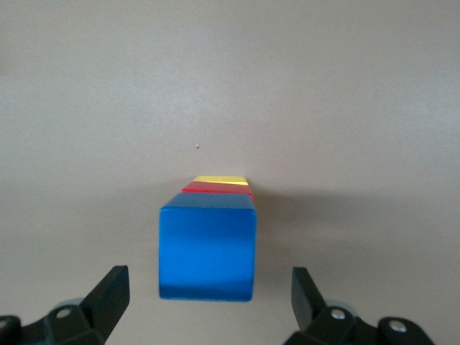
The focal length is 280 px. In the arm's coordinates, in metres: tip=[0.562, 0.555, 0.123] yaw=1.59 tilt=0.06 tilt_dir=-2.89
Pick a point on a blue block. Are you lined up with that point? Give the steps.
Blue block: pixel (207, 248)
Where the gripper would land: (213, 274)
Gap right in the picture ≈ -0.001 m
Gap up in the picture ≈ 0.025 m
Picture right, in the arm's axes = (cos(yaw), sin(yaw)) = (cos(1.59), sin(1.59)) = (-0.019, 1.000)
Picture up, in the arm's axes = (-sin(yaw), cos(yaw)) = (-1.000, -0.019)
Move = gap right × picture right + gap up × picture up = -0.001 × (-0.019, 1.000) + 0.025 × (-1.000, -0.019) = (-0.025, -0.001) m
New position = tip + move = (0.562, 0.555) + (-0.025, -0.001) = (0.537, 0.554) m
Length of the move = √((-0.025)² + (-0.001)²) = 0.025 m
Lined up (within 0.02 m)? 0.025 ≥ 0.02, so no
